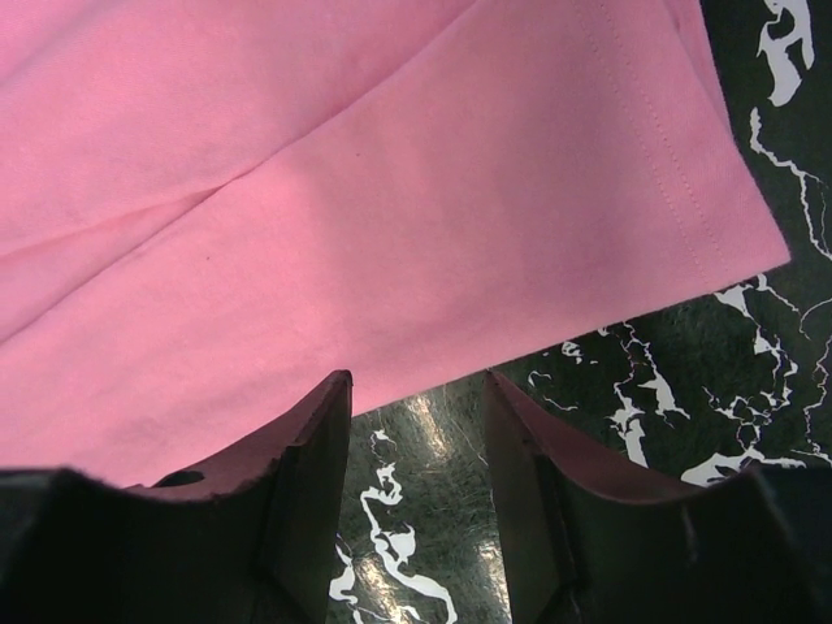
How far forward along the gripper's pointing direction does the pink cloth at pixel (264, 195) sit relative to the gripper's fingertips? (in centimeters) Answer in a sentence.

The along-axis distance from the fingertips to the pink cloth at pixel (264, 195) works out to 7.4 cm.

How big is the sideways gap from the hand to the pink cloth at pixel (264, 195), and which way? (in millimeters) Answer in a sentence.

I need to move sideways to line up with the pink cloth at pixel (264, 195), and the move is 56 mm left.

